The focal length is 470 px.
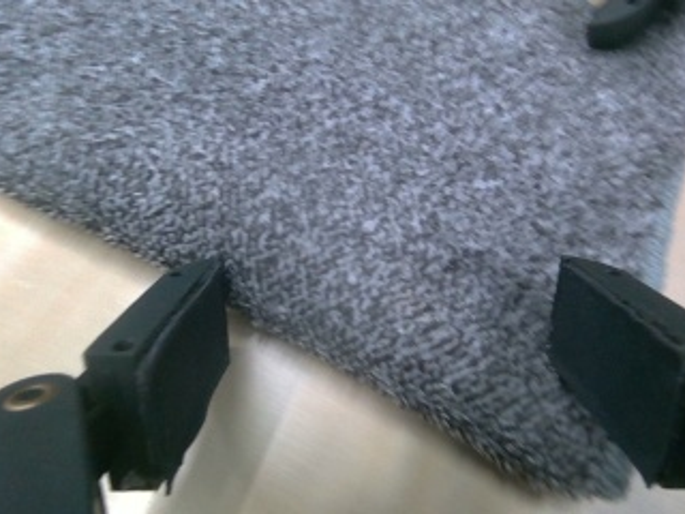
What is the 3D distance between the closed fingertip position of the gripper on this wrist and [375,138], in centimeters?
3.8

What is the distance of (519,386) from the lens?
90mm

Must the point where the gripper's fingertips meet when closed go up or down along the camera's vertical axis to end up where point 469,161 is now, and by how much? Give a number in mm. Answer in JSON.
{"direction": "up", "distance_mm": 31}

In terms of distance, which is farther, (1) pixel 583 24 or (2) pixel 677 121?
(1) pixel 583 24

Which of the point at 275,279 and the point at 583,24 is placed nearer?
the point at 275,279

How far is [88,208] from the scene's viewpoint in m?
0.103

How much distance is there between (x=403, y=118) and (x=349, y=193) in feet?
0.099

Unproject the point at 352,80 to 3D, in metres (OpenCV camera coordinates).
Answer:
(0.003, -0.049, 0.129)

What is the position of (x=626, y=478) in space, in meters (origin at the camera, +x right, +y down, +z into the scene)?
(0.052, 0.041, 0.084)

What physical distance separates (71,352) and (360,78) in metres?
0.100

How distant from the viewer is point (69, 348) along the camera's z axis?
105 millimetres

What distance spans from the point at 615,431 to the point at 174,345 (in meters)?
0.071

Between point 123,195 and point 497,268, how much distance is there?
8.4 centimetres

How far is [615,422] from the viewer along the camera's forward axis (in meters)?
0.075

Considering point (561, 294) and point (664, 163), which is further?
point (664, 163)

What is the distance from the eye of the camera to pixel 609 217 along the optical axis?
108mm

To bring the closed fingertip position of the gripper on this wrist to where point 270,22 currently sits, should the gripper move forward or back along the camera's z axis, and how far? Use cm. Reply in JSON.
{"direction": "forward", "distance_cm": 2.7}

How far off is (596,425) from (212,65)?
0.415ft

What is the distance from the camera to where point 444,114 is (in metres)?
0.123

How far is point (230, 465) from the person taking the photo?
0.313 feet

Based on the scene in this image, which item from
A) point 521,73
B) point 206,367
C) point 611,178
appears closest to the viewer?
point 206,367

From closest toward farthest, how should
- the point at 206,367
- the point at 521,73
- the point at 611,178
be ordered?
the point at 206,367 → the point at 611,178 → the point at 521,73

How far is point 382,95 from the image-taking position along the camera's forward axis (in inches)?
4.96

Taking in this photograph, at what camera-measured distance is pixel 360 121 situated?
120 millimetres

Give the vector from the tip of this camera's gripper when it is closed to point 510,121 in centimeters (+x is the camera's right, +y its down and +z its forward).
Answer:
(3.5, -4.4, 1.0)

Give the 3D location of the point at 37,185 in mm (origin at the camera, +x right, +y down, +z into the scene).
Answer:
(-70, -16, 106)

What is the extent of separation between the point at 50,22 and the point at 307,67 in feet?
0.249
